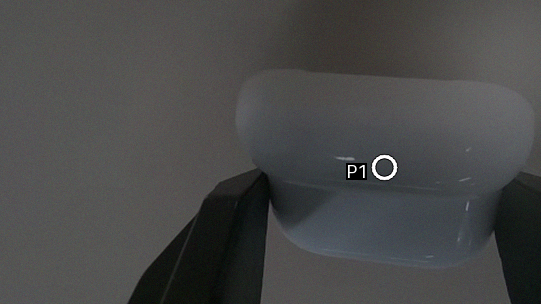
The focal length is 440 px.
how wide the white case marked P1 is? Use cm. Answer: approx. 5 cm
